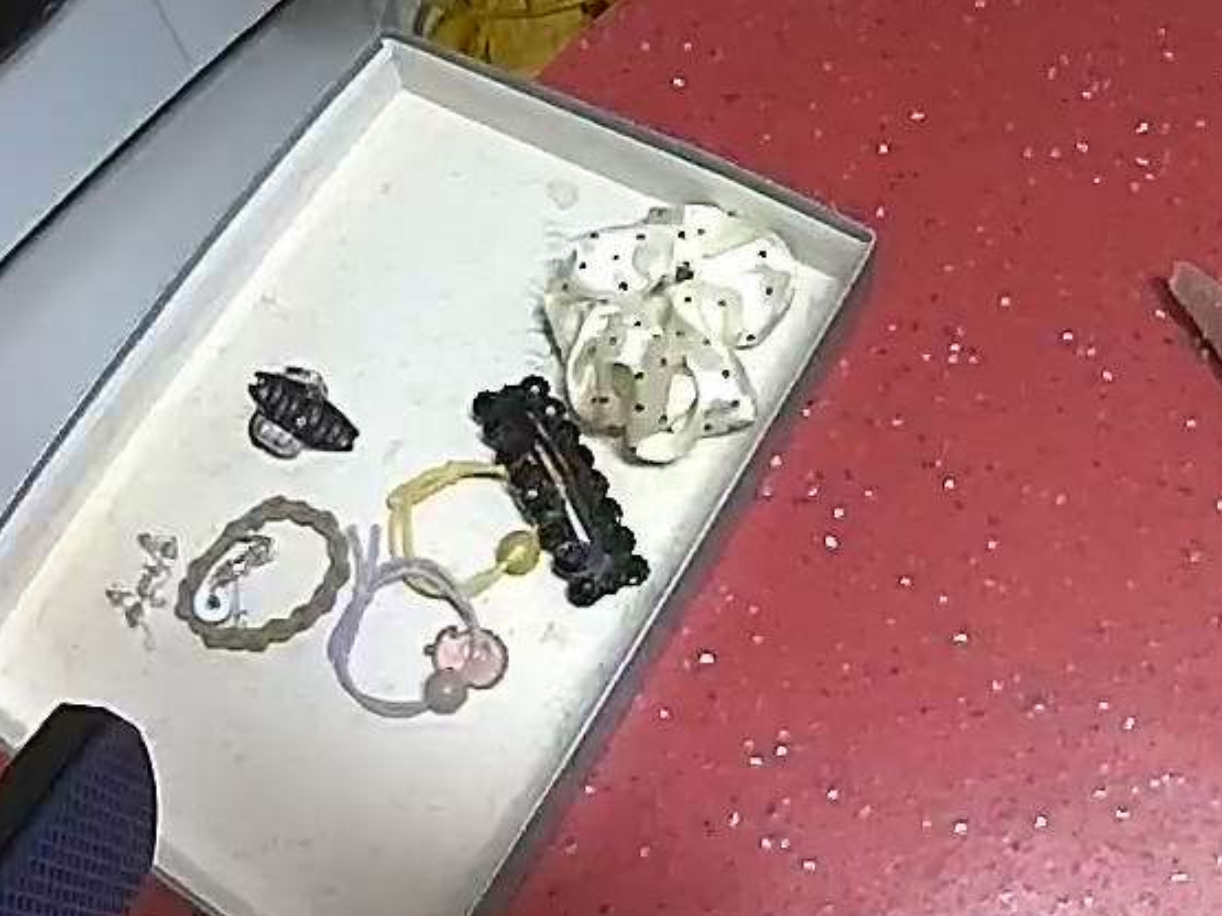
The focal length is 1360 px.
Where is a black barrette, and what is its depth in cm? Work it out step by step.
Position in the image: (564, 518)
Endpoints: (509, 385), (611, 595)
Apparent size = sqrt((611 - 509)^2 + (595 - 385)^2) = 233 px
Physical size: about 7.7 cm
Distance = focal length * physical size / apparent size = 1360 * 7.7 / 233 = 44.9 cm
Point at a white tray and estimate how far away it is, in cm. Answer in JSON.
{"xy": [516, 848], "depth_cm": 35.9}
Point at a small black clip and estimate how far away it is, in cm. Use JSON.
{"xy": [300, 412], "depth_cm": 43.2}
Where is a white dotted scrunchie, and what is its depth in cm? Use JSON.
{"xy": [670, 320], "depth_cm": 43.9}
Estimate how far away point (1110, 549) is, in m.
0.42
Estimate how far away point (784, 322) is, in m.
0.46
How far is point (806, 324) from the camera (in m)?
0.46
